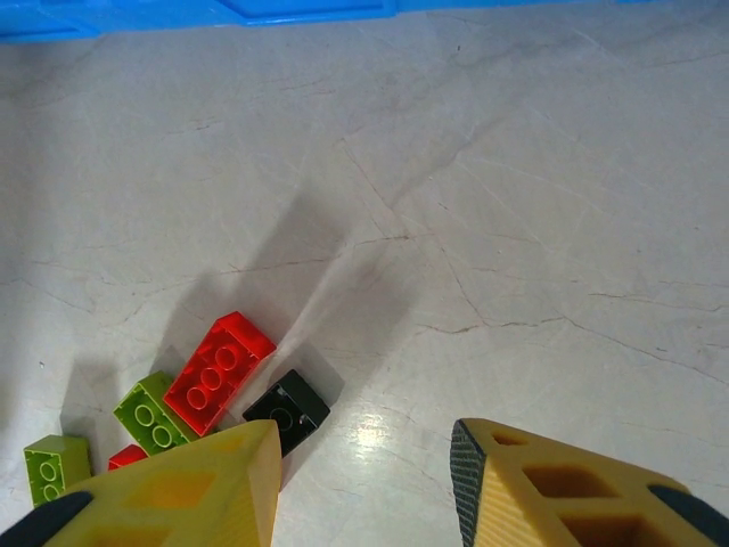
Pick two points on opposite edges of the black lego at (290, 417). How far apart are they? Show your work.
Physical span ≈ 3.1 cm
Endpoints: (267, 391), (308, 436)
Span in pixels = √((308 - 267)² + (436 - 391)²) = 61 px
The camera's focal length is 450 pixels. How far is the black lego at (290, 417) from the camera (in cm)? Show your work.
Distance from the camera = focal length × physical span / span in pixels = 450 × 3.1 / 61 = 22.9 cm
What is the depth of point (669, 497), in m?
0.060
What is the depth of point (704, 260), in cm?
18.8
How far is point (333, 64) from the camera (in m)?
0.218
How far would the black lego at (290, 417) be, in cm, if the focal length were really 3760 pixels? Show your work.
Distance from the camera = focal length × physical span / span in pixels = 3760 × 3.1 / 61 = 191.1 cm
